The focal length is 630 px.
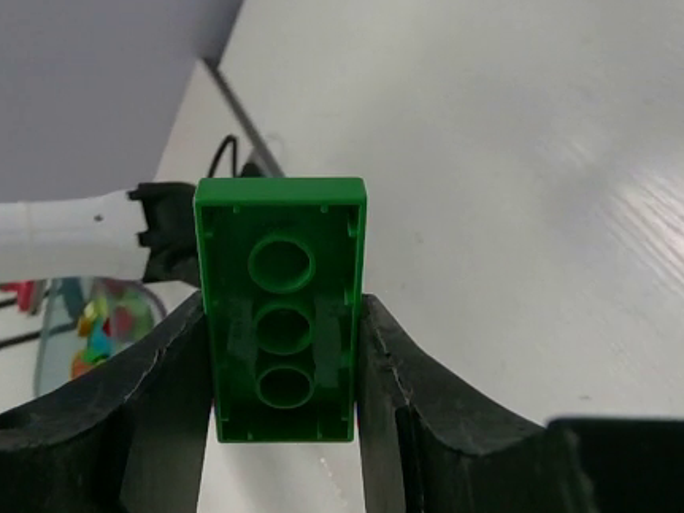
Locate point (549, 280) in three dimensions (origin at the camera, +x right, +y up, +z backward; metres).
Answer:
(0.127, -0.014, -0.389)

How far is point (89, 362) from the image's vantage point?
93.8 cm

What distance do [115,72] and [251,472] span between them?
1.627 feet

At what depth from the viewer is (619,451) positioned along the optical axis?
0.034 meters

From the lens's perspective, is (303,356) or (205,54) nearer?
(303,356)

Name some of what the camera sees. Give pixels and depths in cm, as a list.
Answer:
- green lego (283, 304): 12.8 cm

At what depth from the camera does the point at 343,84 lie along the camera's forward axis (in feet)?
1.800

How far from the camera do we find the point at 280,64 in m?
0.633

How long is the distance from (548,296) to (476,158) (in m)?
0.106

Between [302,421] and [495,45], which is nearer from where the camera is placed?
[302,421]

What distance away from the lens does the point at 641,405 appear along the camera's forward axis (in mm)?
346

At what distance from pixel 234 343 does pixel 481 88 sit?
0.343 meters

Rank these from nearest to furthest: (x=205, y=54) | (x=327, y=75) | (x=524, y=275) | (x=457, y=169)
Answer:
(x=524, y=275) < (x=457, y=169) < (x=327, y=75) < (x=205, y=54)

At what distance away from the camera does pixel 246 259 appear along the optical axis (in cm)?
12.5

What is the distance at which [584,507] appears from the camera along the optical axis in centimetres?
3.3

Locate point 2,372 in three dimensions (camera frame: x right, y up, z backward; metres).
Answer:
(-0.958, -0.327, -1.716)

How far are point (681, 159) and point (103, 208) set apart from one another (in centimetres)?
41.8

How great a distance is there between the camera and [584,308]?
1.216 ft
